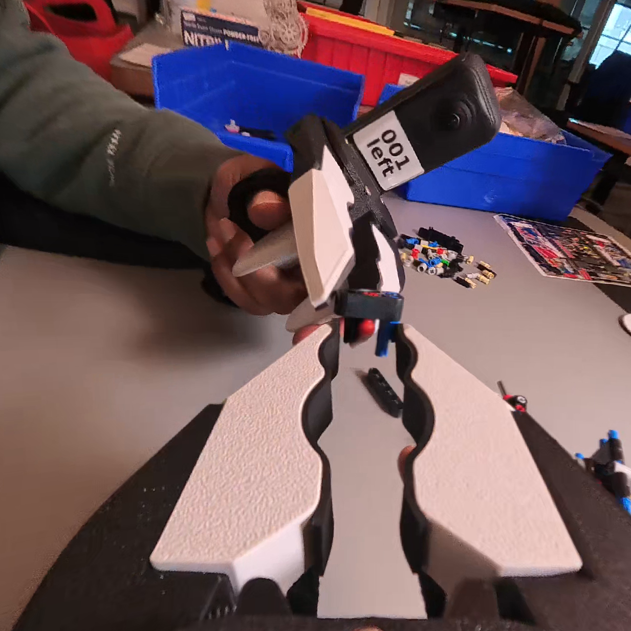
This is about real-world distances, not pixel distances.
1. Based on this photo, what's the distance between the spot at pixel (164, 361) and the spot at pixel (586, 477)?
Measured point to point, the spot at pixel (164, 361) and the spot at pixel (586, 477) are 24.0 cm apart.
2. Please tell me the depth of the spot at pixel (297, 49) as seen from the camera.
The camera sees the spot at pixel (297, 49) at a depth of 75.0 cm.
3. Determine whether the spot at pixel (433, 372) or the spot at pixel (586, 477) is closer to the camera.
Looking at the spot at pixel (433, 372) and the spot at pixel (586, 477), what sits nearer the lens is the spot at pixel (586, 477).
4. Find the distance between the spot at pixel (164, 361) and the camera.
Looking through the camera, the spot at pixel (164, 361) is about 26.3 cm away.
